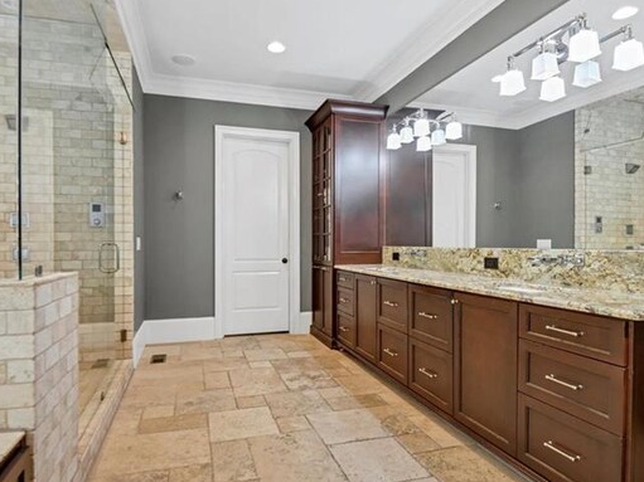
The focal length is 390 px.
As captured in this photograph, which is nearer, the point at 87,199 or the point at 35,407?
the point at 35,407

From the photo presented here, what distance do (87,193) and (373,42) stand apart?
280 centimetres

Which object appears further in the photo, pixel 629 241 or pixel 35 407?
pixel 629 241

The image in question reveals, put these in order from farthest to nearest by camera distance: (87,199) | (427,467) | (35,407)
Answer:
(87,199), (427,467), (35,407)

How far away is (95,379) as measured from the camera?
2592mm

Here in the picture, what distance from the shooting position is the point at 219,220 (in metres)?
4.38

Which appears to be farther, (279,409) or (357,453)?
(279,409)

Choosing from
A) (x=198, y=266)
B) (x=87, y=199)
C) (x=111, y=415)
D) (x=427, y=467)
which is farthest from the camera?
(x=198, y=266)

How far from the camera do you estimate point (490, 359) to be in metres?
2.02

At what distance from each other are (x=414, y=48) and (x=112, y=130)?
8.99 feet

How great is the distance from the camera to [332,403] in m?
2.67

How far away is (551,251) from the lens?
2.39m

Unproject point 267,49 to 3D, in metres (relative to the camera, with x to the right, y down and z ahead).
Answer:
(-0.50, -1.76, 3.57)

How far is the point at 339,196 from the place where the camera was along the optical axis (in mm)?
4105

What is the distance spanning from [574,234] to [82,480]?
2821 mm

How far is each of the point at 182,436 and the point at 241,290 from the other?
2430 mm

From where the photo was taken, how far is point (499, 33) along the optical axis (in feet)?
8.90

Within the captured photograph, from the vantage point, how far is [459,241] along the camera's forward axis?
3241 millimetres

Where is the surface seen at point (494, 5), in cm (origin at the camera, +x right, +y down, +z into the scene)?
(117, -160, 272)

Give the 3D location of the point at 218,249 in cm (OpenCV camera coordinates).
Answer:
(-119, 10, 438)

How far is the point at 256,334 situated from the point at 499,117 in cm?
336

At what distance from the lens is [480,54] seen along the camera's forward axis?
9.49 ft

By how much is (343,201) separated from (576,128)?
7.26 ft
